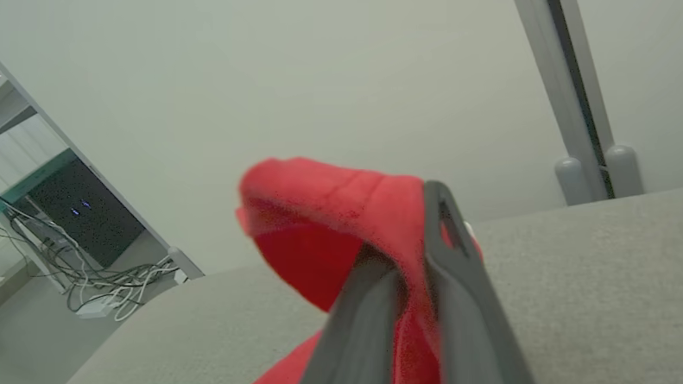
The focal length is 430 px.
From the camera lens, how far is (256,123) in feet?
2.522

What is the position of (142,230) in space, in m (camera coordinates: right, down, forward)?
(-0.886, 0.170, 2.114)

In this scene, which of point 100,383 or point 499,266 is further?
point 100,383

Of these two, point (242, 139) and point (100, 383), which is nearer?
point (100, 383)

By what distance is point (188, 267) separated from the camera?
118.9 cm

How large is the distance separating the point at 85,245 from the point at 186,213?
3.751ft

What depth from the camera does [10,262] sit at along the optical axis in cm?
283.9

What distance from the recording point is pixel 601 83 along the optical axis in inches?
18.83

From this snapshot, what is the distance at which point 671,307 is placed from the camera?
20.9 cm

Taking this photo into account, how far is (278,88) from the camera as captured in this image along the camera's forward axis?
2.290 ft

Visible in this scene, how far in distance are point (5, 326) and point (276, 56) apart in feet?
8.131

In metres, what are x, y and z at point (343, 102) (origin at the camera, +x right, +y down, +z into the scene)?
(0.004, -0.141, 0.661)

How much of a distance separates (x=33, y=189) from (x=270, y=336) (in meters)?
1.795

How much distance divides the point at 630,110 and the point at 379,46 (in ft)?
1.137

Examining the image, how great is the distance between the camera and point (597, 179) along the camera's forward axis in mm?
563

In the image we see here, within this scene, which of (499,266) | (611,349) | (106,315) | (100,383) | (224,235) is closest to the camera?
(611,349)

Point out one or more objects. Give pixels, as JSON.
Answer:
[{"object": "red cloth", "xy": [337, 210]}]

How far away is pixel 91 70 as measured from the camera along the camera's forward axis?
85.3 cm
